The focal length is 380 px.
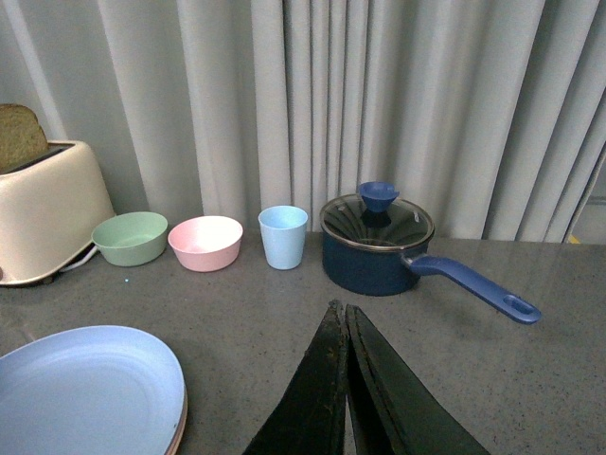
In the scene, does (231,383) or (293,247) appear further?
(293,247)

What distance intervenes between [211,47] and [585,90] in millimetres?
540

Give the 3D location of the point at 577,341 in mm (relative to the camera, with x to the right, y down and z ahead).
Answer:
(343, 137, 468)

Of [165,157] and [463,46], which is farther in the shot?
[165,157]

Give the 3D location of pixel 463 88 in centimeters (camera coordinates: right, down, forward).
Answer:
(25.1, -22.5, 58.7)

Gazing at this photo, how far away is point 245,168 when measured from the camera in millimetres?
674

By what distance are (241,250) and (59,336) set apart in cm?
30.0

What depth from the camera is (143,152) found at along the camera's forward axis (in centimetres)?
63.3

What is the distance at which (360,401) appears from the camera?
7.6 cm

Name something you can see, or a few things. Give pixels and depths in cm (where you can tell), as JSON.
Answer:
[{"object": "long handle", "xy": [473, 285], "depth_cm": 40.5}, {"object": "glass lid", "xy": [378, 221]}]

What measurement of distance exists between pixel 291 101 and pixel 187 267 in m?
0.304

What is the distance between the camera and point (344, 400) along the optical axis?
0.068m

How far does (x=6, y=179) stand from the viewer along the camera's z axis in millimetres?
487

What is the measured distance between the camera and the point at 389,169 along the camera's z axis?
66.8cm

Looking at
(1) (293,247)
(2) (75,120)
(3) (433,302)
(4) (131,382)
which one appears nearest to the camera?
(4) (131,382)

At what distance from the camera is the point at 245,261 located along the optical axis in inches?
24.34

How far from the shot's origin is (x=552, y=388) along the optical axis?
1.341ft

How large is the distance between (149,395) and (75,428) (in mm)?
67
